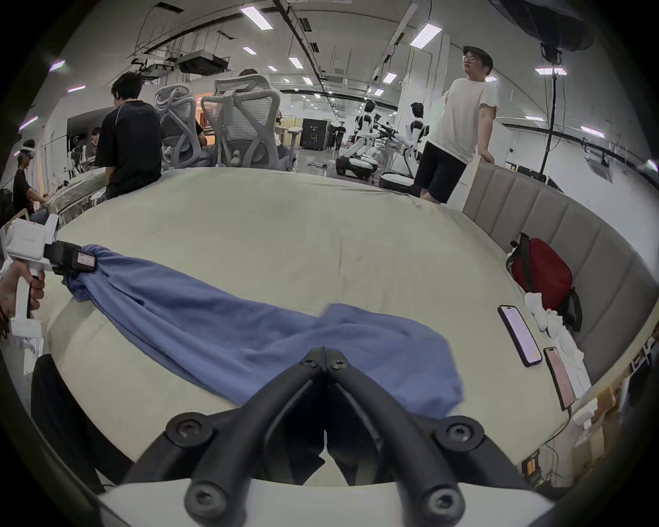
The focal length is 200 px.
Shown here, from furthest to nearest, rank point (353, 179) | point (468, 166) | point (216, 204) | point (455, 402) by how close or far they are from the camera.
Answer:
point (353, 179) → point (468, 166) → point (216, 204) → point (455, 402)

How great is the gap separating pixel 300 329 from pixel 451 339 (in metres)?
0.23

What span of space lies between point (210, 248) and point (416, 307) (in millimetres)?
401

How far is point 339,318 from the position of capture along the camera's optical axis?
10.02 inches

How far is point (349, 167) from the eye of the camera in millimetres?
3289

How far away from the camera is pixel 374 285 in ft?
1.11

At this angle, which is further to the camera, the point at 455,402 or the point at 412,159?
the point at 412,159

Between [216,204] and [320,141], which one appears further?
[320,141]

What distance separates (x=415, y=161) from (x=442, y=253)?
8.765 feet

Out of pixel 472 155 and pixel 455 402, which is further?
pixel 472 155

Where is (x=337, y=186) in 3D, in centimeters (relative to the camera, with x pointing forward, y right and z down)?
(85.9, 3.8, -36.0)

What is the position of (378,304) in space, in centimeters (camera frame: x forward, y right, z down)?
(30.1, 7.8, 6.4)

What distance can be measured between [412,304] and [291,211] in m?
0.41

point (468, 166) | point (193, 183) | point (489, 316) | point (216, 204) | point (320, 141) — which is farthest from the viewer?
point (320, 141)

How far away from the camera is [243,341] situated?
0.675ft

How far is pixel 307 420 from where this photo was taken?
7.0 centimetres

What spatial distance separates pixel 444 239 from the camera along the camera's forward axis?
22.37 inches

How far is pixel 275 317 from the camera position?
23.6cm

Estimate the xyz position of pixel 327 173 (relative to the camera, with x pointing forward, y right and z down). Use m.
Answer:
(3.427, -0.039, -1.699)

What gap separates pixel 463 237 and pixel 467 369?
57.3 centimetres

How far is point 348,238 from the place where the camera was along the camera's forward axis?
1.505ft

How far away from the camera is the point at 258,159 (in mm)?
1087

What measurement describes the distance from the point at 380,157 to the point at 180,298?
4.32 metres
